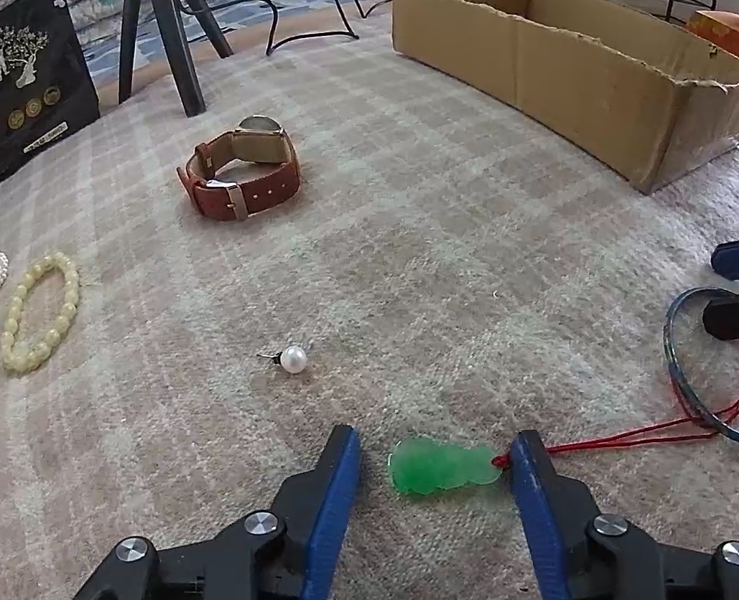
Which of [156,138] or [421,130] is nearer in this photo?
[421,130]

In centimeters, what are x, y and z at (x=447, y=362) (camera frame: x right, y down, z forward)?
(2.4, 1.9, 13.6)

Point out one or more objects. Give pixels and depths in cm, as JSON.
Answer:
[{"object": "blanket", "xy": [500, 247], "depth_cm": 16.7}, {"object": "green pendant", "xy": [442, 466], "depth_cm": 11.4}]

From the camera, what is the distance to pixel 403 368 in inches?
5.35

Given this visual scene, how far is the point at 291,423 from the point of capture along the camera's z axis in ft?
0.417

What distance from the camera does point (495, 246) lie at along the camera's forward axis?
16.8cm

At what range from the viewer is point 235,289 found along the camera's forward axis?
0.540ft

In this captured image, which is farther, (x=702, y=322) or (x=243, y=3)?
(x=243, y=3)

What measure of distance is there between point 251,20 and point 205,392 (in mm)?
630

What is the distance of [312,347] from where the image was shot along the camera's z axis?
5.67 inches

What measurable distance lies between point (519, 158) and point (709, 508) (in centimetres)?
18.0

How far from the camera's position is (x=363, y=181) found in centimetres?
20.3

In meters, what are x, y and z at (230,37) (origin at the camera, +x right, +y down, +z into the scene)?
(-0.169, -0.299, 0.427)

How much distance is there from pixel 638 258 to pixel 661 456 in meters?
0.088

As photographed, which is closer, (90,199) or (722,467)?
(722,467)

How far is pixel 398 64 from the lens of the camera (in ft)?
1.023

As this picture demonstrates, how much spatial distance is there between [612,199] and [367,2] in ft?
1.584

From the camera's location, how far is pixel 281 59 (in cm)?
34.5
